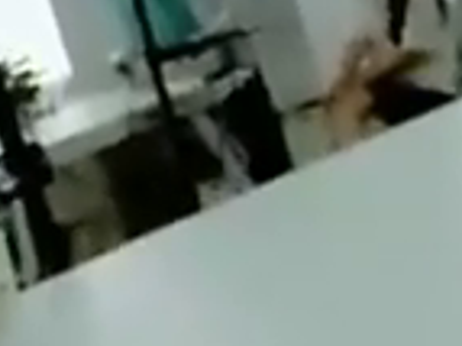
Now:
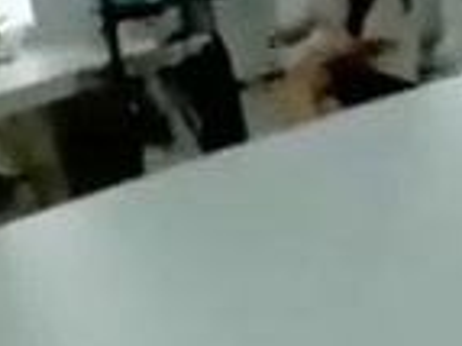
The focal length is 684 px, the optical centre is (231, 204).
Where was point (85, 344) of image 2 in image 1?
out of view
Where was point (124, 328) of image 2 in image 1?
[231, 333]
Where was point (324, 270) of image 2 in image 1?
[407, 264]
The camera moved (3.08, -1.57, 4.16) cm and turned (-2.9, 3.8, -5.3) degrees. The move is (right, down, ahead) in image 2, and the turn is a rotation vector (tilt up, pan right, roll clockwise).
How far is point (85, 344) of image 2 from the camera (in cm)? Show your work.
In image 1: out of view, so can't triangulate
Estimated depth ≈ 42.4 cm
